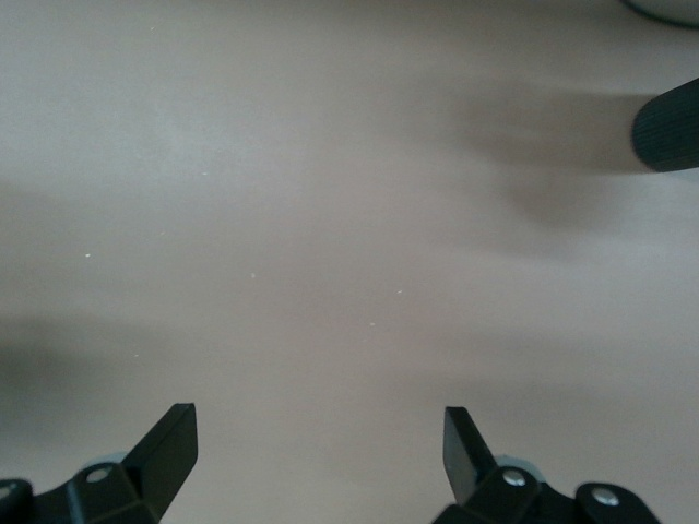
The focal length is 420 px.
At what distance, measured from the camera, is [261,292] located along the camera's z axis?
55.4cm

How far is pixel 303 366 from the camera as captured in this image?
1.849 feet

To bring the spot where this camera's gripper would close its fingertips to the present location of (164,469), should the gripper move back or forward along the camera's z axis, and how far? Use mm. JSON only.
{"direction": "back", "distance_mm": 40}

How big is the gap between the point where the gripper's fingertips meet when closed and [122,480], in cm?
7.3

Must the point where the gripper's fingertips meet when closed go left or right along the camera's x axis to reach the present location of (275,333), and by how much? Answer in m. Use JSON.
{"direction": "left", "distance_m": 0.090}

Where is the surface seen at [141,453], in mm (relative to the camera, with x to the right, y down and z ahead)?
(-59, 53, 117)

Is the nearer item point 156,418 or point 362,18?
point 362,18

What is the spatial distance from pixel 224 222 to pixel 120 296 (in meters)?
0.17

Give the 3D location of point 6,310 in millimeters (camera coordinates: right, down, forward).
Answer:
(-467, 63, 565)

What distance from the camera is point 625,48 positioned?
0.51m

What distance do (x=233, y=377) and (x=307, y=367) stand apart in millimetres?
102

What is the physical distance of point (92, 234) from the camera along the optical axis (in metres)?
0.55

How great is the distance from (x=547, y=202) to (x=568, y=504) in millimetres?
495

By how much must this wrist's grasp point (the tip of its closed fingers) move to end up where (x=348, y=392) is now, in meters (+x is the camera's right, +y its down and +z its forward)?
(0.006, 0.113, 0.402)

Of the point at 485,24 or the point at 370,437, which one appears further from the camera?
the point at 370,437

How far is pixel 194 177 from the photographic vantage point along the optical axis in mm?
541

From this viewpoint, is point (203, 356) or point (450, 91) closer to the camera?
point (450, 91)

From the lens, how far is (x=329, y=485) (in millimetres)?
581

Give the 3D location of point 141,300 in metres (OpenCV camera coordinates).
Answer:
(-0.281, 0.049, 0.560)

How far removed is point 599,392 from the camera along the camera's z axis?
0.56 m

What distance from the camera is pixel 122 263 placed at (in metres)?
0.56

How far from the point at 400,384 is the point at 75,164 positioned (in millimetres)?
513

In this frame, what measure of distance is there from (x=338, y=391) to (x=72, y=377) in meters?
0.36

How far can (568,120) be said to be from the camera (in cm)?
52.3

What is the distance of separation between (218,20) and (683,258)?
0.66 meters
